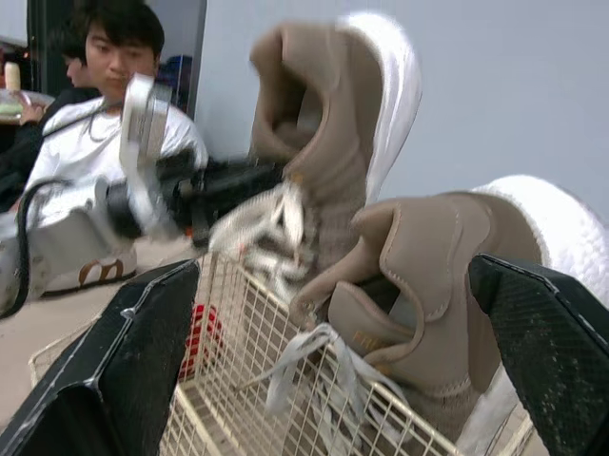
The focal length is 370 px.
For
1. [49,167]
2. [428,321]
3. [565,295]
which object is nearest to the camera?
[565,295]

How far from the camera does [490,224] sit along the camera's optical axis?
0.514 ft

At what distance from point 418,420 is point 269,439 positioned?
7.92 inches

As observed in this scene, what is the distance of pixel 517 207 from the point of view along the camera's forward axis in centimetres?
17.1

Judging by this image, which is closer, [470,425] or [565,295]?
[565,295]

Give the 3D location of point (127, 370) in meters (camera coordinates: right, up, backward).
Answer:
(-0.029, -0.023, -0.062)

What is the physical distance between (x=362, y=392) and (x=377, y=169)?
12.3 cm

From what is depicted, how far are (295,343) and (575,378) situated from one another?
0.551ft

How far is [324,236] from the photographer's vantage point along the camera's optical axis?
236 mm

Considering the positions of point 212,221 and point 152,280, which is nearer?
point 152,280

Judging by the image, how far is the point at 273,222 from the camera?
24.6 cm

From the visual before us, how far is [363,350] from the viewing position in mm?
197

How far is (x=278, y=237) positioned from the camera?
24.8 centimetres

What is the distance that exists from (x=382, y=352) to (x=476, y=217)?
0.081 m

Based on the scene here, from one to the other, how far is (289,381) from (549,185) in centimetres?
17.6

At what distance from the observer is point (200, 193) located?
0.843ft

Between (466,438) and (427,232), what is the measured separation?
99mm

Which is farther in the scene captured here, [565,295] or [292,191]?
[292,191]

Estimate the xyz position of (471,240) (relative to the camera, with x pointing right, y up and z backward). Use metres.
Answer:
(0.069, -0.003, -0.151)

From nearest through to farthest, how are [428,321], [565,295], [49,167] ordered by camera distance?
[565,295]
[428,321]
[49,167]

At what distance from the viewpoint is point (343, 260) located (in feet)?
0.675

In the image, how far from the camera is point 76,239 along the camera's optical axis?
0.260 meters

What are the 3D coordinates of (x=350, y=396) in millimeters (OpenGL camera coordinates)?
(26, -89, -200)
